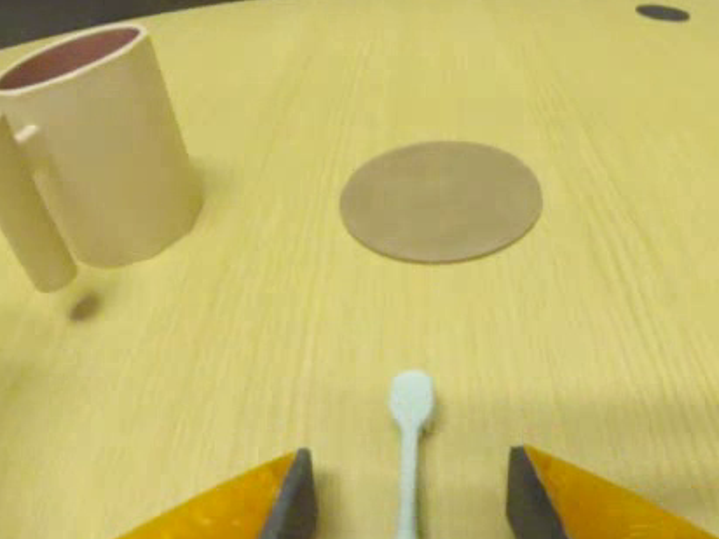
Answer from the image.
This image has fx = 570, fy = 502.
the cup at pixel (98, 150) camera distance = 0.206 meters
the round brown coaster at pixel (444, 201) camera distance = 0.258 meters
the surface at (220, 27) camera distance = 0.521 meters
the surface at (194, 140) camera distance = 0.339 meters
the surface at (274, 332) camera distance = 0.208 meters
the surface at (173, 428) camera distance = 0.179 meters
